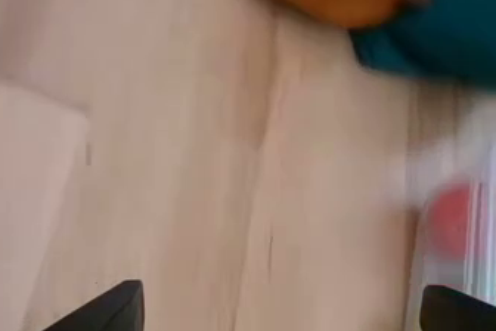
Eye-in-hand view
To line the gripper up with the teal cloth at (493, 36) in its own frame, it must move 6 centimetres up.
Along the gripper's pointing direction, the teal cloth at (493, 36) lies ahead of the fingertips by 25 centimetres.
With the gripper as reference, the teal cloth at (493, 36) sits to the right.
